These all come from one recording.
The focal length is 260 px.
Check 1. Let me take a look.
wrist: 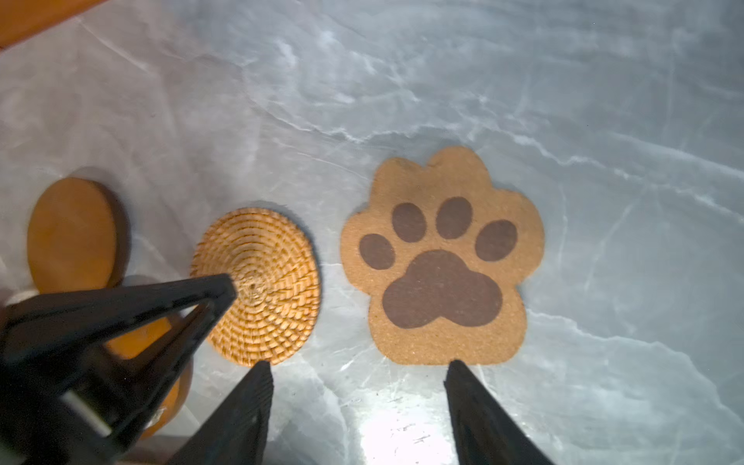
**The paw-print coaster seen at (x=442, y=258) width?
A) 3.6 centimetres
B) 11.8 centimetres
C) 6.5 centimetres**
B)

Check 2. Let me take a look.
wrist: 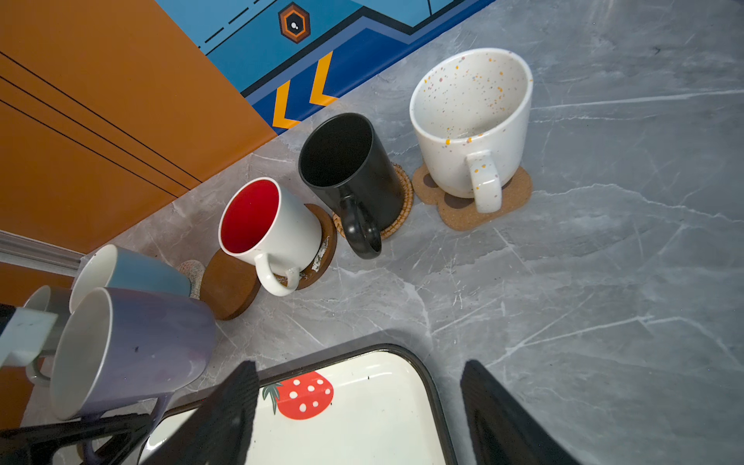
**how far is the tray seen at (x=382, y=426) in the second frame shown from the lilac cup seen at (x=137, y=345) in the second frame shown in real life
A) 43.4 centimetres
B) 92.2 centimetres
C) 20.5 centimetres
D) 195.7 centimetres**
C)

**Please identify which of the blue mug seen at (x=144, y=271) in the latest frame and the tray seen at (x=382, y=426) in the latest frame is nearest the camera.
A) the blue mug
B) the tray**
B)

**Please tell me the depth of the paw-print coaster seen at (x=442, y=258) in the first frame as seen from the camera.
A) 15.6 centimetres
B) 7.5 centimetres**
A)

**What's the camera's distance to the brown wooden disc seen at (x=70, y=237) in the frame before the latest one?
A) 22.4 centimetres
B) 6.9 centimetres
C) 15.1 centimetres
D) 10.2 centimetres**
A)

